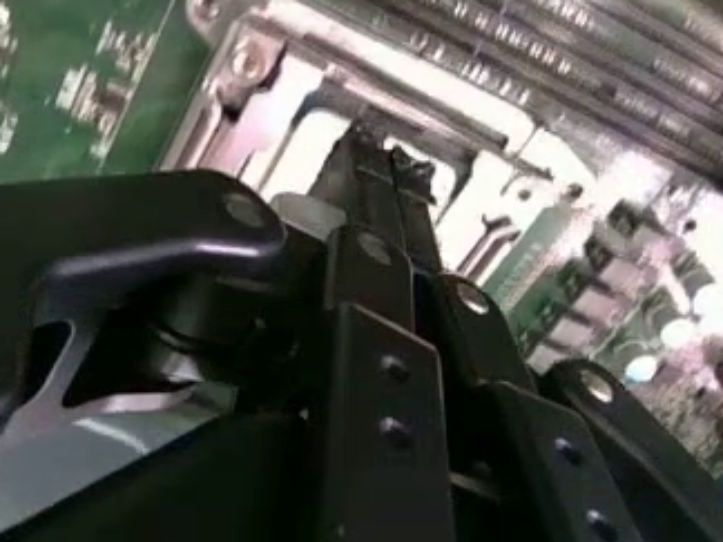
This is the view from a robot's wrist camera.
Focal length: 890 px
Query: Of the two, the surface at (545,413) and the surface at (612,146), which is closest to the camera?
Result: surface at (545,413)
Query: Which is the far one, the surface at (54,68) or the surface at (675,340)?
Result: surface at (675,340)
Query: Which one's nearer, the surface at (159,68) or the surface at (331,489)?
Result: surface at (331,489)
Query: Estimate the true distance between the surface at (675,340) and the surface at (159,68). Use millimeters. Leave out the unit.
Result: 144
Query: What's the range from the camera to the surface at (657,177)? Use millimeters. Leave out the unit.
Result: 212
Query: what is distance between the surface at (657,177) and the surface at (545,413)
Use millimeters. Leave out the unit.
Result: 129
